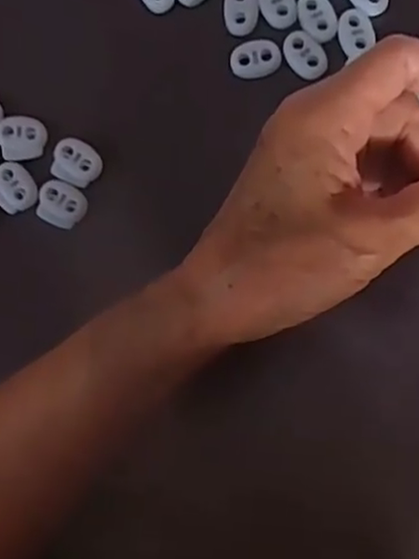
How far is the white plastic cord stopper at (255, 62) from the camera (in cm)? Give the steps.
Endpoints: (230, 59), (282, 59)
Real size ≈ 2.3 cm
Size in the image = 282 − 230 = 52 px
Focal length ≈ 660 px
Depth = focal length × real size ÷ size in the image = 660 × 2.3 ÷ 52 = 29.2 cm
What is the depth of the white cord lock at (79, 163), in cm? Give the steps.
Endpoints: (53, 150), (101, 172)
Real size ≈ 2.3 cm
Size in the image = √((101 − 53)² + (172 − 150)²) = 53 px
Depth = focal length × real size ÷ size in the image = 660 × 2.3 ÷ 53 = 28.6 cm
